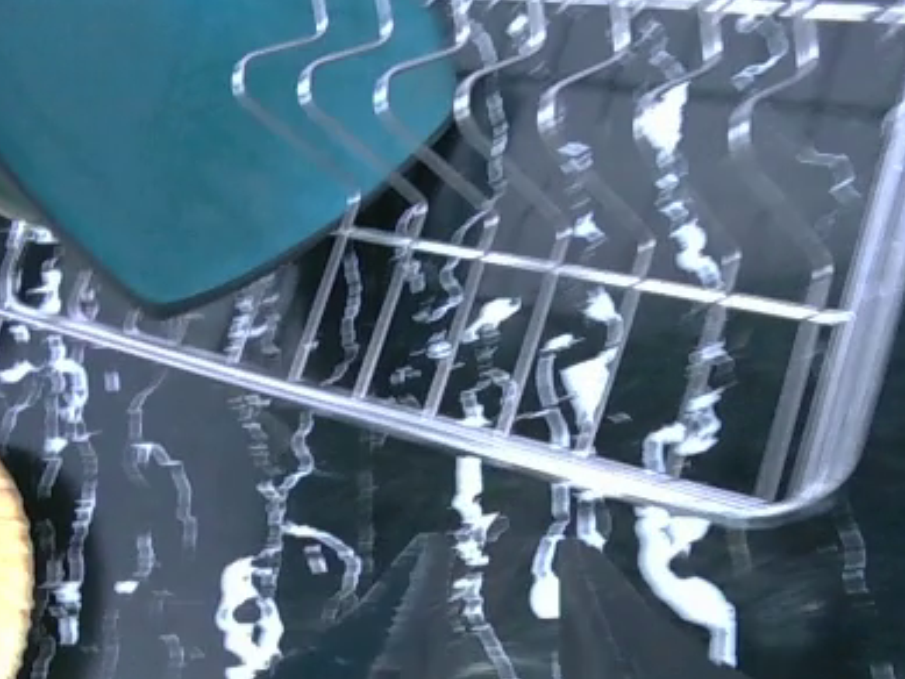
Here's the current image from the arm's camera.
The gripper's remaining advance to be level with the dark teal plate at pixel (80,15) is 19.7 cm.
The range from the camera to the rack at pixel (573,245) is 34.8 cm.
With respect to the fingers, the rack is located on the right.
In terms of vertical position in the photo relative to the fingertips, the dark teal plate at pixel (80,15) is further up.
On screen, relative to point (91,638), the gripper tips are higher.
